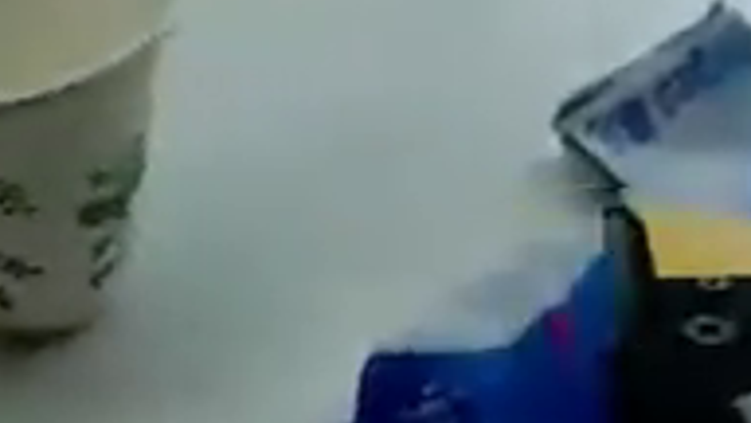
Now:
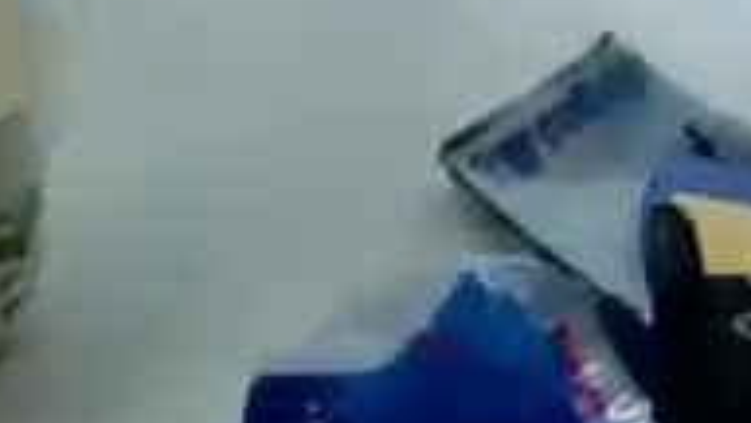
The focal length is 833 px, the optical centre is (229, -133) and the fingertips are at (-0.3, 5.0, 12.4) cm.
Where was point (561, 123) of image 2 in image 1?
[678, 89]
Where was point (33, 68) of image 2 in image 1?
[151, 4]
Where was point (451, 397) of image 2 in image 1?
[572, 380]
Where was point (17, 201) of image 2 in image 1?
[120, 157]
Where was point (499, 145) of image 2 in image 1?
[616, 109]
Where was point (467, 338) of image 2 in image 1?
[585, 316]
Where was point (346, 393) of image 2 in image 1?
[465, 374]
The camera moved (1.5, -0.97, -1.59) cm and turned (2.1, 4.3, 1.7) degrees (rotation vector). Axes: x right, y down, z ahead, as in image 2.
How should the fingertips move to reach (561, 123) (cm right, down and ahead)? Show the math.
In image 1: (678, 89)
Lens distortion: too large to triangulate
Depth by eye ≈ 25.6 cm
Right of the camera ≈ 11.2 cm
Down from the camera ≈ 8.6 cm
From the fingertips = (right, down, depth) - fingertips = (11.2, 8.6, 25.6) - (-0.3, 5.0, 12.4) = (11.5, 3.6, 13.2) cm
If I closed now, would that point be between the fingertips? no
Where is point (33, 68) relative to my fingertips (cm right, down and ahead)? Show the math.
In image 1: (151, 4)
Lens distortion: too large to triangulate
Depth by eye ≈ 16.5 cm
Right of the camera ≈ -4.0 cm
Down from the camera ≈ 4.1 cm
From the fingertips = (right, down, depth) - fingertips = (-4.0, 4.1, 16.5) - (-0.3, 5.0, 12.4) = (-3.7, -0.9, 4.1) cm
If I closed now, would that point be between the fingertips? no
